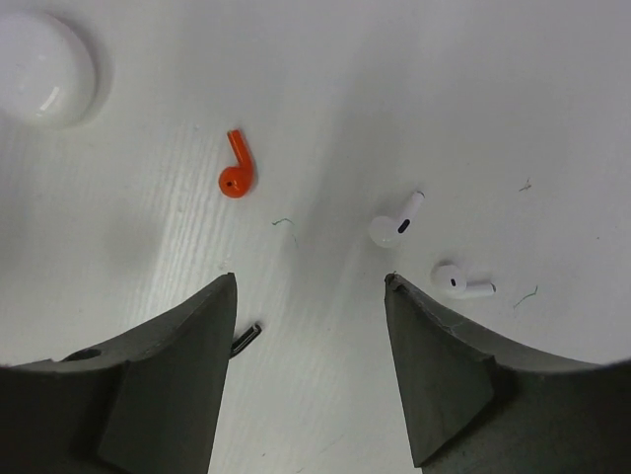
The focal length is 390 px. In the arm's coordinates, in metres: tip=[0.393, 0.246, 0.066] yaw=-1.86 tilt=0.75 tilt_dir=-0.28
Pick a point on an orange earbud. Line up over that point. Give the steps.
Orange earbud: at (237, 171)
Going straight down, the gripper lands at: (311, 256)
Offset right in the image: about -0.035 m
Offset up in the image: about 0.044 m
Image right, in the arm's axes = (cos(yaw), sin(yaw)) = (cos(-1.86), sin(-1.86)) = (-0.285, -0.958)
Image up, in the arm's axes = (-sin(yaw), cos(yaw)) = (0.958, -0.285)
Move = offset right * image right + offset up * image up = -0.035 * (-0.285, -0.958) + 0.044 * (0.958, -0.285) = (0.052, 0.021) m
Target = tip + move = (0.393, 0.246) + (0.052, 0.021) = (0.445, 0.267) m
Distance to move = sqrt(0.052^2 + 0.021^2) = 0.056 m
Lined up before moving (within 0.02 m)? 0.056 >= 0.02, so no
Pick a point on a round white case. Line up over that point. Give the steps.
Round white case: at (39, 64)
Going straight down, the gripper lands at: (311, 256)
Offset right in the image: about -0.117 m
Offset up in the image: about 0.089 m
Image right, in the arm's axes = (cos(yaw), sin(yaw)) = (cos(-1.86), sin(-1.86)) = (-0.285, -0.958)
Image up, in the arm's axes = (-sin(yaw), cos(yaw)) = (0.958, -0.285)
Move = offset right * image right + offset up * image up = -0.117 * (-0.285, -0.958) + 0.089 * (0.958, -0.285) = (0.119, 0.087) m
Target = tip + move = (0.393, 0.246) + (0.119, 0.087) = (0.512, 0.333) m
Distance to move = sqrt(0.119^2 + 0.087^2) = 0.147 m
Lined up before moving (within 0.02 m)? 0.147 >= 0.02, so no
